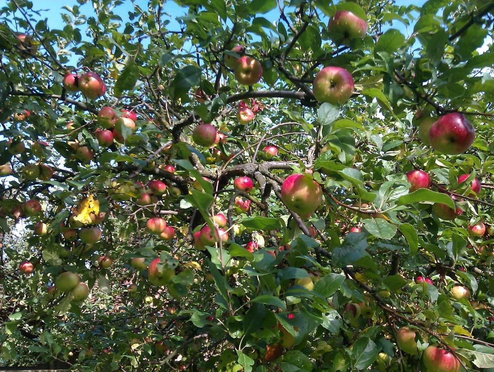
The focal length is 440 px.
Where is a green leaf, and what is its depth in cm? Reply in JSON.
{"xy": [425, 197], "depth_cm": 62.4}
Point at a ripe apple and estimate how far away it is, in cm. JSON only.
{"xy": [451, 134], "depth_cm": 71.9}
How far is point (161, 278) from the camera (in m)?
0.89
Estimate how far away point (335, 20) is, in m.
0.78
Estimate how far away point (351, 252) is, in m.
0.69
